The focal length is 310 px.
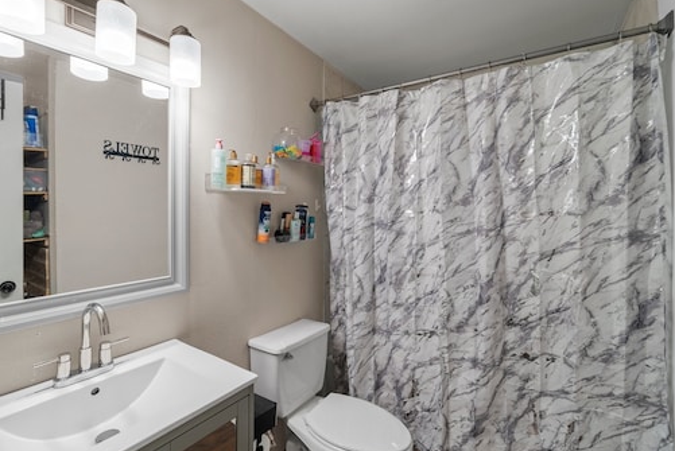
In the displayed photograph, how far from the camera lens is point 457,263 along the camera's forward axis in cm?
160

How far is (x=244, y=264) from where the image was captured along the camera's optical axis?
5.08 ft

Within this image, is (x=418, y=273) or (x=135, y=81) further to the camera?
(x=418, y=273)

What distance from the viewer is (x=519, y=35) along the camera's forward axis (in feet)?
6.07

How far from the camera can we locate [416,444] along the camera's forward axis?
172 centimetres

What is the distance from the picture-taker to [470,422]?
1.57 metres

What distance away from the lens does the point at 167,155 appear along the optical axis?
3.93 ft

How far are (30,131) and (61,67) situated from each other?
8.9 inches

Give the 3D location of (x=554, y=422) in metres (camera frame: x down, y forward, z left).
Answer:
(0.84, 1.43, -0.92)

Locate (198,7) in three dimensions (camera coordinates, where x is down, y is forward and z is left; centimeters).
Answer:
(-94, 129, 60)

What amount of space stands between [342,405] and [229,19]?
76.7 inches

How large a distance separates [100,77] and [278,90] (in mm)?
879

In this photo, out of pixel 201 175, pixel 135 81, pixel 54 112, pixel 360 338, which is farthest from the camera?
pixel 360 338

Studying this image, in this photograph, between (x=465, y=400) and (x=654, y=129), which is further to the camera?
(x=465, y=400)

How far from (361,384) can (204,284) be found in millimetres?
1120

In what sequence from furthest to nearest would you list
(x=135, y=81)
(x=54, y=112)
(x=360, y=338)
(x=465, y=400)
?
(x=360, y=338)
(x=465, y=400)
(x=135, y=81)
(x=54, y=112)

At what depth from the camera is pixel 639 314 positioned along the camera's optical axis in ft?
4.23

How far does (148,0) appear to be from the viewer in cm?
111

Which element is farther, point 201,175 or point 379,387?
point 379,387

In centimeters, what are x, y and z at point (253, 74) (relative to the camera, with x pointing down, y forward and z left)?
(-77, 155, 43)

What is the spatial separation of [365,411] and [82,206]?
148 cm

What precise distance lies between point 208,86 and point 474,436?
79.9 inches

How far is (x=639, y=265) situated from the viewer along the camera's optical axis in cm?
128
